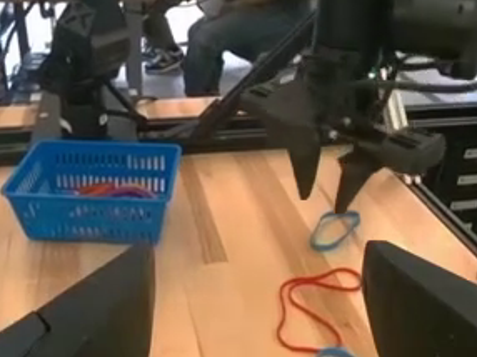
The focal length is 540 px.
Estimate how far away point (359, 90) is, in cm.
43.1
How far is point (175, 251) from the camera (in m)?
0.51
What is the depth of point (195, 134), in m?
0.68
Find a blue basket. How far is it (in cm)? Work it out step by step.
Pixel: (64, 216)
Edge pixels: (2, 188), (170, 194)
Span in the image = sqrt((170 - 2)**2 + (194 - 188)**2) = 168 px
Actual span ~ 15.9 cm
Depth = focal length * actual span / span in the image = 540 * 15.9 / 168 = 51.1 cm
